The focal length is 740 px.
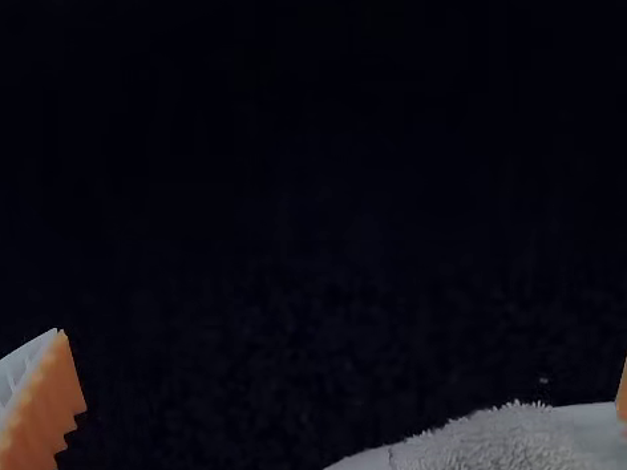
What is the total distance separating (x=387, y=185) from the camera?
0.817 ft

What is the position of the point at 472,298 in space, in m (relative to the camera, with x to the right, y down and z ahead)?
(0.049, 0.020, 0.222)

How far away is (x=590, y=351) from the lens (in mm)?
206

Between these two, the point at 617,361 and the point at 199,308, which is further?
the point at 199,308

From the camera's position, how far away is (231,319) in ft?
0.753

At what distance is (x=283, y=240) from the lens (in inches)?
9.55

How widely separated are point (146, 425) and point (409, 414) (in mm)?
80

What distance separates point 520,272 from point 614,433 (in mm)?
68

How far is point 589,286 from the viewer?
0.217 meters

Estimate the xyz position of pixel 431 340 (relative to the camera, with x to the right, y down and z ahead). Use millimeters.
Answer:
(35, 32, 216)

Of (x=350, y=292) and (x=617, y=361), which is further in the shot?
(x=350, y=292)

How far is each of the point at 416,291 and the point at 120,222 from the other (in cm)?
10.9

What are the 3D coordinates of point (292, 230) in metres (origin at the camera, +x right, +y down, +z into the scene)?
(-0.007, -0.002, 0.244)

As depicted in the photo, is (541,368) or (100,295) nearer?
(541,368)

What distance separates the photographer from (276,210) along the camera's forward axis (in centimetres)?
25.0

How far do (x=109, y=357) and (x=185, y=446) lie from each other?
0.136 ft

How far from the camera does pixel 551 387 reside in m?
0.202

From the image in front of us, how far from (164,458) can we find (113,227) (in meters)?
0.090

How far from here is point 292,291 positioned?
232 millimetres

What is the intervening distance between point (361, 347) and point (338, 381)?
0.013 metres

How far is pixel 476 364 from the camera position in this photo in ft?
0.687
